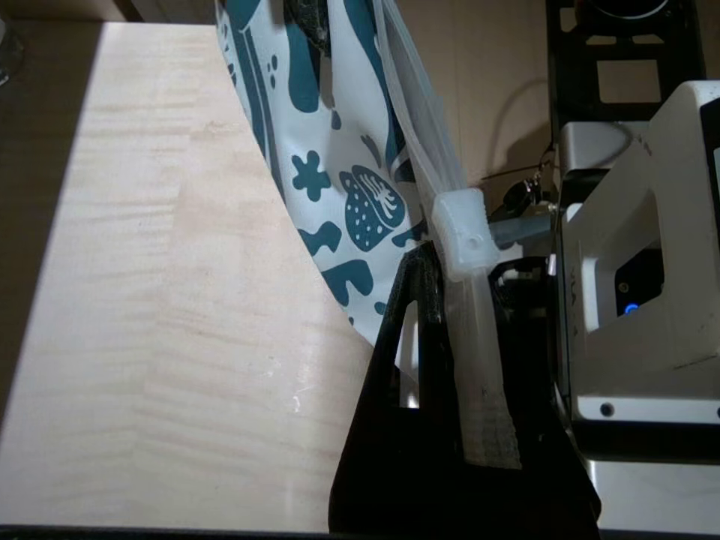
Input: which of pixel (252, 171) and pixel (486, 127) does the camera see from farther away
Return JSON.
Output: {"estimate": "pixel (486, 127)"}
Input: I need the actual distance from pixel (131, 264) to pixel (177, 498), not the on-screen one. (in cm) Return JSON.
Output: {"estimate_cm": 14.0}
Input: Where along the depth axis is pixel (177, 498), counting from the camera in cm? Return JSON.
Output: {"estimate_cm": 27.1}
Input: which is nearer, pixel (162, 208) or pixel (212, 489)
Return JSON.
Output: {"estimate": "pixel (212, 489)"}
